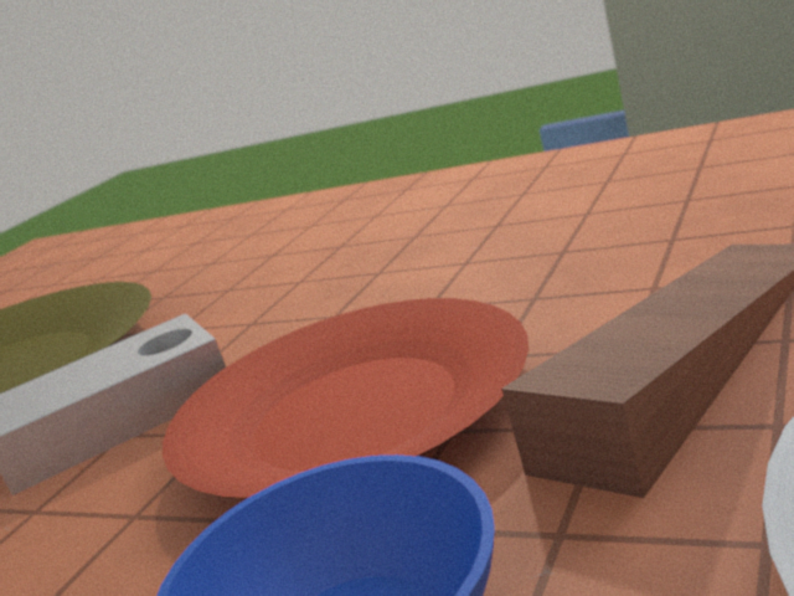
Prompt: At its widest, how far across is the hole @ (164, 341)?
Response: 0.03 m

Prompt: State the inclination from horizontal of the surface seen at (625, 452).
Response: 90°

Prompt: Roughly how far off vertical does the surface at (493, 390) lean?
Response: 71°

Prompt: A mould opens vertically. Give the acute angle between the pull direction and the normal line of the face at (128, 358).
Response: 0°

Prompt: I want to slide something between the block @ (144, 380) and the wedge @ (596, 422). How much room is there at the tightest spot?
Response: 0.18 m

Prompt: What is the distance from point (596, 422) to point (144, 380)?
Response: 0.22 m

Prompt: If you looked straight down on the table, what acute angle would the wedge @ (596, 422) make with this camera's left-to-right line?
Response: 51°

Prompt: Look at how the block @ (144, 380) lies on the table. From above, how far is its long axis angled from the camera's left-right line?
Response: 29°

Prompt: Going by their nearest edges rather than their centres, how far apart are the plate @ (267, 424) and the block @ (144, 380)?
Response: 0.01 m

